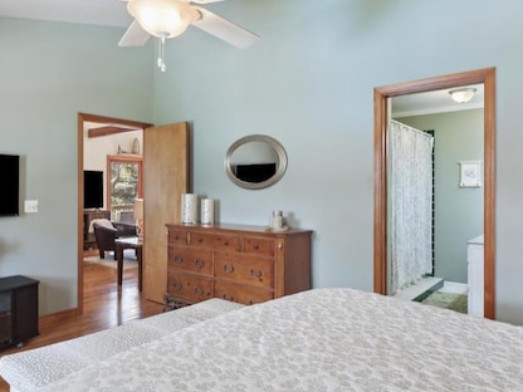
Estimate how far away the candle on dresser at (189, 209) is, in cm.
409.8
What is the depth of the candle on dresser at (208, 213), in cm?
399.8
